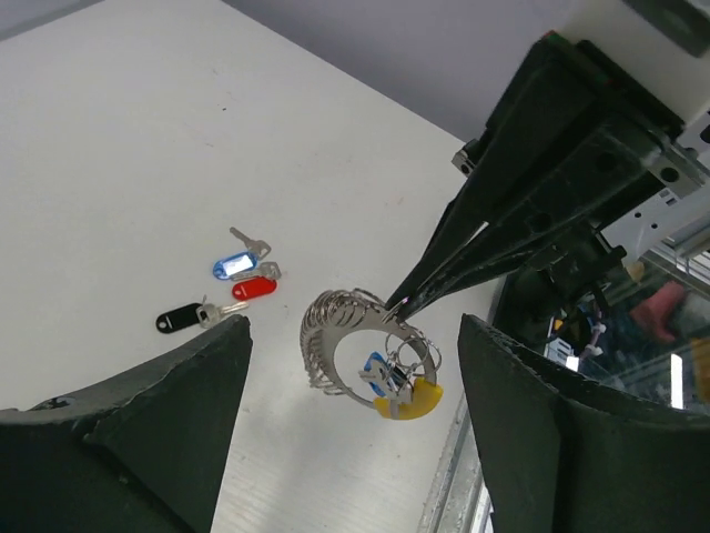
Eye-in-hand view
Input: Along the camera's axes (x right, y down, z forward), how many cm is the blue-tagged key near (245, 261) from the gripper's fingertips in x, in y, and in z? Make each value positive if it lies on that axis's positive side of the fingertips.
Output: [-12.1, -2.8, 32.9]
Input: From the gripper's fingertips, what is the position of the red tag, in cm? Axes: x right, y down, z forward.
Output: [-10.7, 0.0, 31.6]
